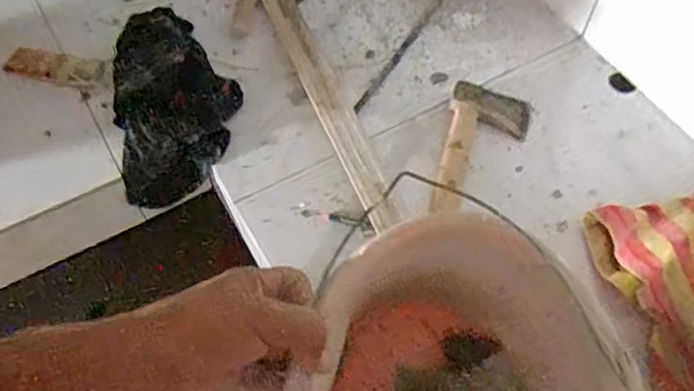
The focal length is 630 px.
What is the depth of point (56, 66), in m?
0.759
